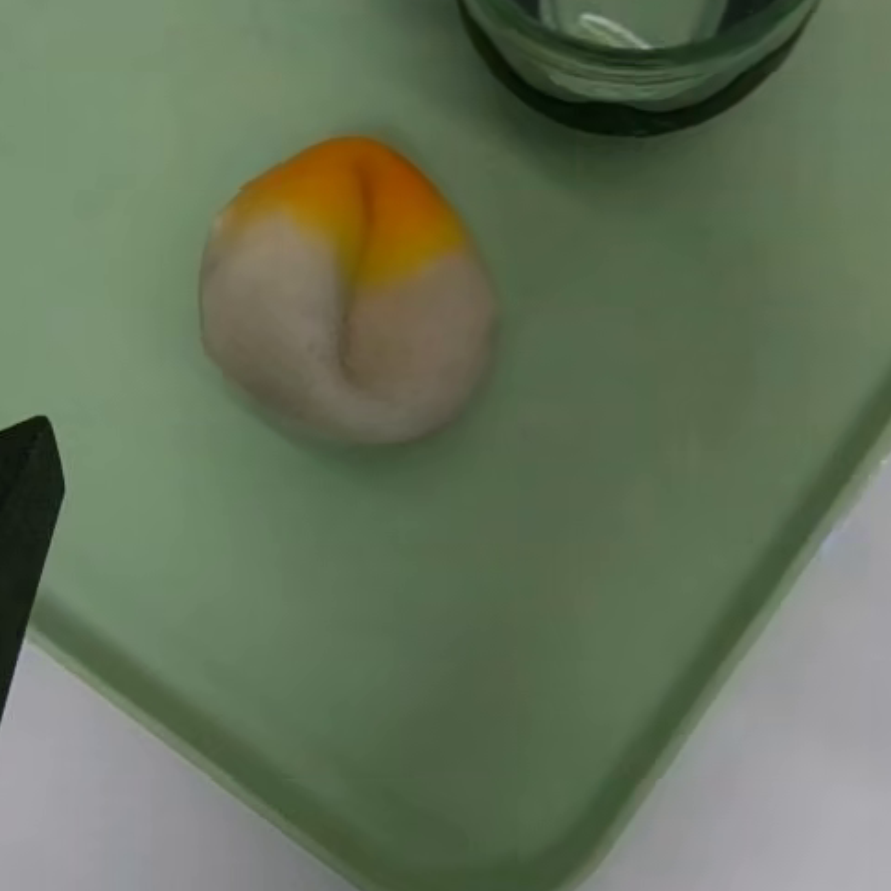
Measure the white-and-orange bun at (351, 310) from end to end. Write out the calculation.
True size ≈ 5.9 cm
Opposite edges: (255, 181), (438, 426)
Size in pixels = sqrt((438 - 255)^2 + (426 - 181)^2) = 306 px
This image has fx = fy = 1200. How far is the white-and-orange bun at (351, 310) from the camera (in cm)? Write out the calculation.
Depth = focal length * true size / size in pixels = 1200 * 5.9 / 306 = 23.1 cm
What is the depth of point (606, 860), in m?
0.255
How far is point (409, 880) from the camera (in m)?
0.259
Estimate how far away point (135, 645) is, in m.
0.271
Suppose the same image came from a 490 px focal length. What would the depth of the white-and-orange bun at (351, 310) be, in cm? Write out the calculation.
Depth = focal length * true size / size in pixels = 490 * 5.9 / 306 = 9.4 cm
